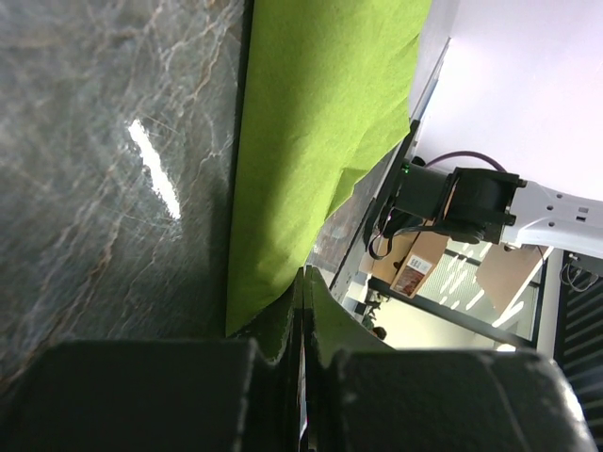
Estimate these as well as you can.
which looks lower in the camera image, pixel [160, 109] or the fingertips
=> In the camera image, the fingertips appear lower than pixel [160, 109].
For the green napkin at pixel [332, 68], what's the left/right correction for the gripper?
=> Probably 0.7 centimetres right.
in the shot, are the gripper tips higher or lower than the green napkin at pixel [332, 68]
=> The gripper tips are lower in the shot.
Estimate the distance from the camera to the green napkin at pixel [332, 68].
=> Looks like 7.7 centimetres.
